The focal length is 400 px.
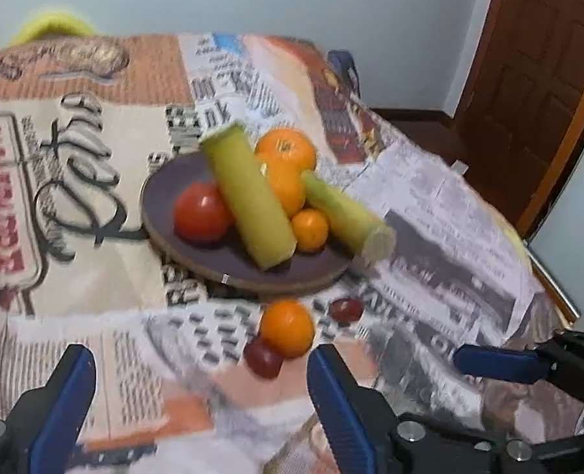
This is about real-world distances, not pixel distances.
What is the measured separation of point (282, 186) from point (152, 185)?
0.376 ft

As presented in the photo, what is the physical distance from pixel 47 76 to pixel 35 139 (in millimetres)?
137

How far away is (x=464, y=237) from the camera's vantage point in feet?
1.395

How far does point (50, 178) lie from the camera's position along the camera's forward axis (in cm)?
32.4

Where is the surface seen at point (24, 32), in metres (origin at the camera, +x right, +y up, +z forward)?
(-0.810, 0.681, 0.936)

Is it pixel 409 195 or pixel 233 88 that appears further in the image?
pixel 233 88

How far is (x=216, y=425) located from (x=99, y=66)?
52.8 centimetres

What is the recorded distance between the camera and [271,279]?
299 mm

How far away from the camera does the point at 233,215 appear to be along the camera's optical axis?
0.956 ft

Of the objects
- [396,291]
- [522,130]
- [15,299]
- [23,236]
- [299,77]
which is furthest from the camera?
[522,130]

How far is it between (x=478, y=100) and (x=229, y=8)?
148.8 centimetres

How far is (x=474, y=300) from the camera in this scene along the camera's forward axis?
34.8 centimetres

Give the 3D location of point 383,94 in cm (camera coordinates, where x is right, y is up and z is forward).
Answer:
(50.4, 73.7, 196.6)

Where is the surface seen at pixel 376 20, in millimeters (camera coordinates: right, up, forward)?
(435, 984, 1624)

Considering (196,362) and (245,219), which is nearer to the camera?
(196,362)

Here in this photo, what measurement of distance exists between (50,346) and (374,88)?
1.972m

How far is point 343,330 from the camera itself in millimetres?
289

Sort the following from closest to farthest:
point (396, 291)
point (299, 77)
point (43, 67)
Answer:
1. point (396, 291)
2. point (43, 67)
3. point (299, 77)

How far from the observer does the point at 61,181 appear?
1.061 feet

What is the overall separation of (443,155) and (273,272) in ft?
6.229

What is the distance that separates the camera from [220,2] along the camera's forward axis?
1.255 m

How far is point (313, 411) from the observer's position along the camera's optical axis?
23.0cm
